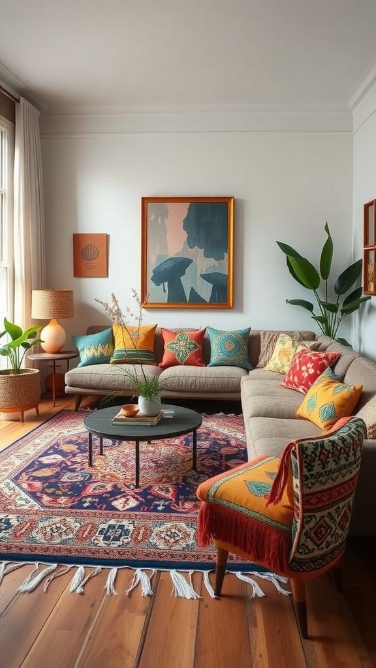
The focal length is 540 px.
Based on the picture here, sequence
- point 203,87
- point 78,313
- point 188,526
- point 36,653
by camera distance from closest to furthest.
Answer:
1. point 36,653
2. point 188,526
3. point 203,87
4. point 78,313

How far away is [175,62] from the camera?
4391 mm

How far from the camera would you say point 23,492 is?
3055 millimetres

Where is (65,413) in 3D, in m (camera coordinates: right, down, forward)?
(-1.13, 0.73, 4.94)

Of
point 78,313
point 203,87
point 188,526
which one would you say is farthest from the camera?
point 78,313

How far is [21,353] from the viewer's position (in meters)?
5.34

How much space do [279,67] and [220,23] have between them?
92cm

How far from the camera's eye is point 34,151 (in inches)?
214

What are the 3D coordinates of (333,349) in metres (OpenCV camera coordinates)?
(1.17, 0.12, 4.33)

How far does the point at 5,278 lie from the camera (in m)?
5.18

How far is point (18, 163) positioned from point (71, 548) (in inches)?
155

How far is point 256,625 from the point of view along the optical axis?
1.91m

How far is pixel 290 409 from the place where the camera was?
348 centimetres

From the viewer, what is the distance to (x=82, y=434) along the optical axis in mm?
4262

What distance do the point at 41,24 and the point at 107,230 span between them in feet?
7.36

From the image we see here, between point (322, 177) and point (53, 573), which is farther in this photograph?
point (322, 177)

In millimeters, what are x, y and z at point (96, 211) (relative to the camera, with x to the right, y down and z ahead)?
(-975, -1310, 5746)

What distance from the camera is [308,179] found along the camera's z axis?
18.1ft

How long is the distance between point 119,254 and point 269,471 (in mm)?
3928

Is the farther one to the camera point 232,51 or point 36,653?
point 232,51

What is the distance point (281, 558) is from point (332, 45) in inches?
148

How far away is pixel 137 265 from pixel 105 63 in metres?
1.98

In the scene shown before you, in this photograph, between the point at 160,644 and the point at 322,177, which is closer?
the point at 160,644
